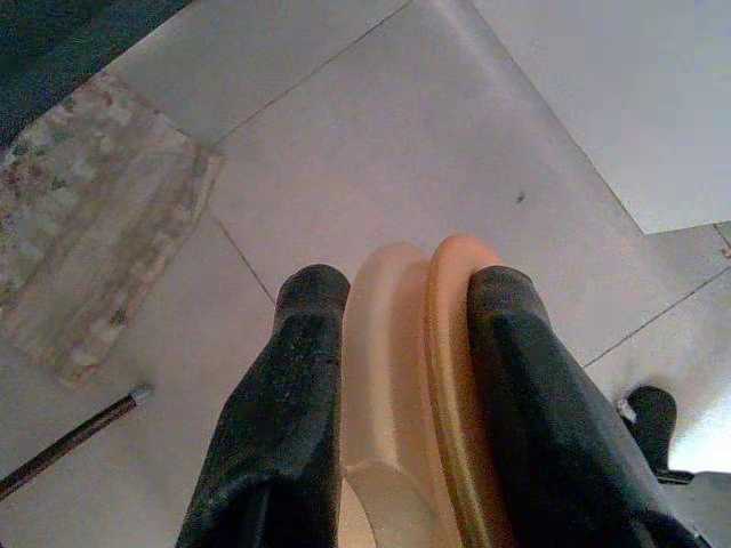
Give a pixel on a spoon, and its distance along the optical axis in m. This image doesn't seem to have a spoon in it.
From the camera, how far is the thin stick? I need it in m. Approximately 0.645 m
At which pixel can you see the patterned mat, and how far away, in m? (93, 218), 0.700 m
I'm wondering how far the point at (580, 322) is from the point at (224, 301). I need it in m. Approximately 0.515 m
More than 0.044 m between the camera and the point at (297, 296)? Yep
